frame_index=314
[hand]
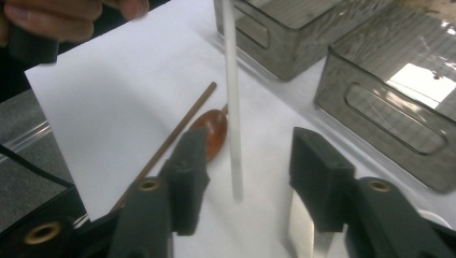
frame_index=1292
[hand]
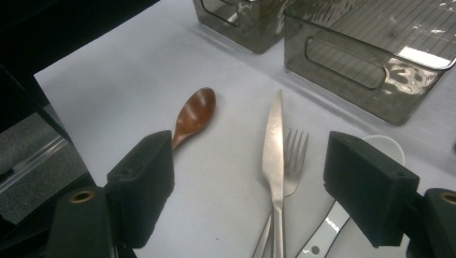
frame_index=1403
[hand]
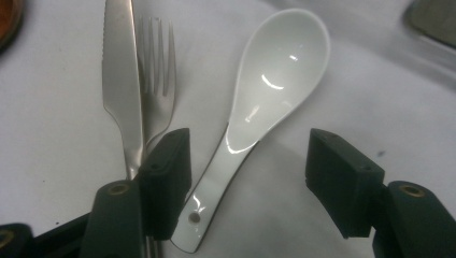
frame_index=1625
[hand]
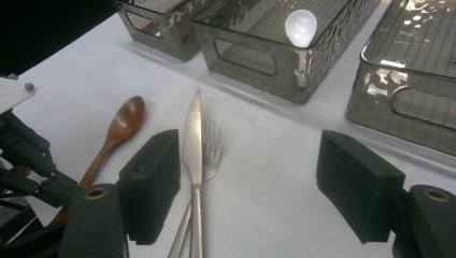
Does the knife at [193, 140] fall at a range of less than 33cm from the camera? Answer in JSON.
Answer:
{"result": true}
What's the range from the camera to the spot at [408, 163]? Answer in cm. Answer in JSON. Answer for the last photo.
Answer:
{"result_cm": 20.5}
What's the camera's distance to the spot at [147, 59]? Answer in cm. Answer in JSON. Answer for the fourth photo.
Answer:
{"result_cm": 38.1}
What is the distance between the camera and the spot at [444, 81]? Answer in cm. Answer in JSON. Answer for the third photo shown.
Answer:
{"result_cm": 12.7}
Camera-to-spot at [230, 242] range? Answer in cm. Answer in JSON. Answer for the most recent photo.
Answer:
{"result_cm": 19.6}
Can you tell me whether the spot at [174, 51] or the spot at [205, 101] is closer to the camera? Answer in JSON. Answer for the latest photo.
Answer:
{"result": "spot at [205, 101]"}
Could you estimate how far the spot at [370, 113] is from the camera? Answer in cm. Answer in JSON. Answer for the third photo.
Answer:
{"result_cm": 12.8}
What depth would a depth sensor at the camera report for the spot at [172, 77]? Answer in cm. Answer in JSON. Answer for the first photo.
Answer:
{"result_cm": 31.9}
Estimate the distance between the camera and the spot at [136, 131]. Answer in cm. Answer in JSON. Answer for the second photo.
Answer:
{"result_cm": 29.3}
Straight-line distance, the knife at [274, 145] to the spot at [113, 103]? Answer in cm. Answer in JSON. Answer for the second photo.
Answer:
{"result_cm": 23.6}
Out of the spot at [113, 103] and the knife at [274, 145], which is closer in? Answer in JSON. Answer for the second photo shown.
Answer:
{"result": "knife at [274, 145]"}
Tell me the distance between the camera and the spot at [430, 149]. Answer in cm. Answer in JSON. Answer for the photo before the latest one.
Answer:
{"result_cm": 12.2}
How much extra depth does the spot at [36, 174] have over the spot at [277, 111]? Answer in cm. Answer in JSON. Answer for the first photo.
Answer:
{"result_cm": 72.2}
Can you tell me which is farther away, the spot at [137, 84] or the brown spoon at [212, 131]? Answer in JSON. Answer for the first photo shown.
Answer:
{"result": "spot at [137, 84]"}
